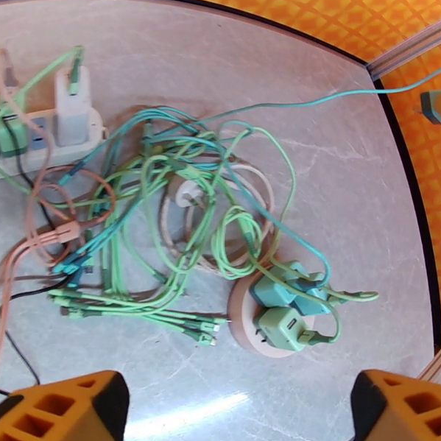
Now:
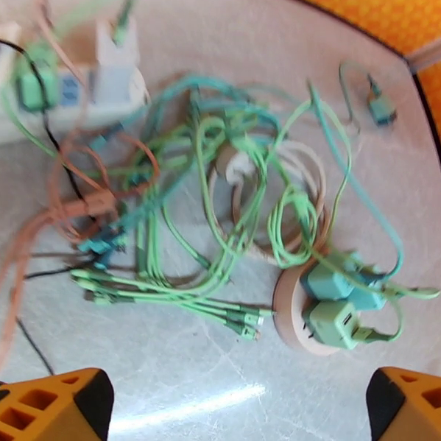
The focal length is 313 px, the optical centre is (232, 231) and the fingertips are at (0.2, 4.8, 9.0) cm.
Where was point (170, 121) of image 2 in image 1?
[126, 153]
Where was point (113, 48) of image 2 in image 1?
[70, 98]
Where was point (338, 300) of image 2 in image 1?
[283, 307]
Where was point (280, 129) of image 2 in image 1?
[223, 156]
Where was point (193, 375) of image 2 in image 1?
[159, 378]
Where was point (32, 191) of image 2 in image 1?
[12, 223]
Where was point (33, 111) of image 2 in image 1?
[8, 156]
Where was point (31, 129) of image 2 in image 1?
[8, 171]
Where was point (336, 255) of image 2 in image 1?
[278, 266]
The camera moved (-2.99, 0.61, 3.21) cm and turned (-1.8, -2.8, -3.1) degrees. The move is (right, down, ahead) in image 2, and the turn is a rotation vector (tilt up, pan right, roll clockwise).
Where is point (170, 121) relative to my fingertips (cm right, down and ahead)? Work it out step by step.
Match in image 1: (126, 153)
Lens distortion: too large to triangulate
Depth ≈ 25.1 cm
Right of the camera ≈ -5.3 cm
Down from the camera ≈ -9.5 cm
From the fingertips = (right, down, depth) − fingertips = (-5.3, -9.5, 25.1) − (0.2, 4.8, 9.0) = (-5.5, -14.3, 16.1) cm
Between the fingers? no
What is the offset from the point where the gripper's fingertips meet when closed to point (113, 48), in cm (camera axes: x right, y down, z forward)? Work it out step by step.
Match in image 1: (70, 98)
Lens distortion: too large to triangulate
Depth ≈ 15.9 cm
Right of the camera ≈ -7.5 cm
Down from the camera ≈ -11.6 cm
From the fingertips = (right, down, depth) − fingertips = (-7.5, -11.6, 15.9) − (0.2, 4.8, 9.0) = (-7.7, -16.4, 6.9) cm
Between the fingers? no
